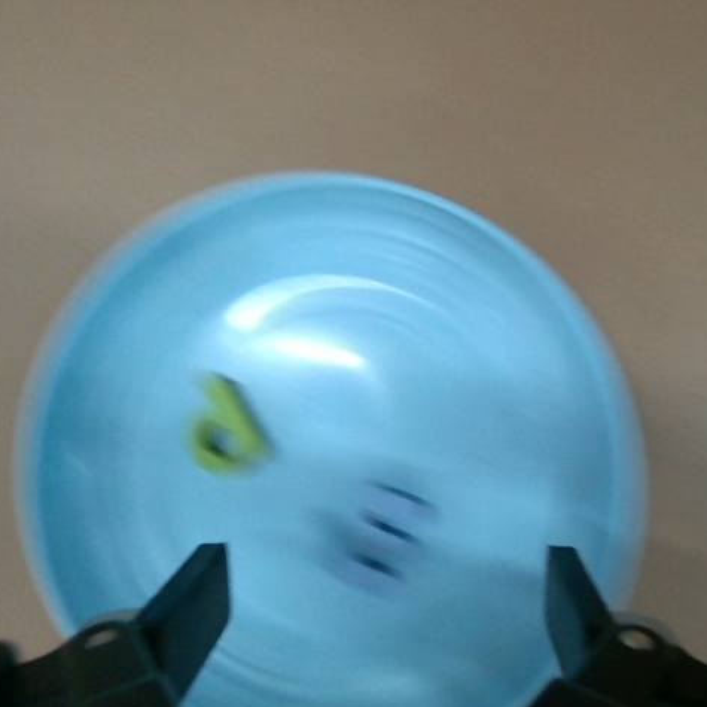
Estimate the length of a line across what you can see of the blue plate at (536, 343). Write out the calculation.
Actual size ≈ 21.1 cm
Edge pixels: (20, 444), (642, 444)
Apparent size = 642 - 20 = 622 px
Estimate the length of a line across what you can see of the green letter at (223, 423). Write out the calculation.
Actual size ≈ 2.3 cm
Edge pixels: (191, 442), (249, 409)
Apparent size = √((249 - 191)² + (442 - 409)²) = 67 px
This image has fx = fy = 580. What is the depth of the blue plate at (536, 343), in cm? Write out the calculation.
Depth = focal length · actual size / apparent size = 580 · 21.1 / 622 = 19.7 cm
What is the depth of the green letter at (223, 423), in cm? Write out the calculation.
Depth = focal length · actual size / apparent size = 580 · 2.3 / 67 = 19.9 cm
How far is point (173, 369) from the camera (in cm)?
20.4
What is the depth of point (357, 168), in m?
0.208
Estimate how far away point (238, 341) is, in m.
0.205
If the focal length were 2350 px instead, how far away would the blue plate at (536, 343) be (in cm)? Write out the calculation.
Depth = focal length · actual size / apparent size = 2350 · 21.1 / 622 = 79.7 cm
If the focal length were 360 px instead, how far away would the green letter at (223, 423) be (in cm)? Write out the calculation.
Depth = focal length · actual size / apparent size = 360 · 2.3 / 67 = 12.4 cm
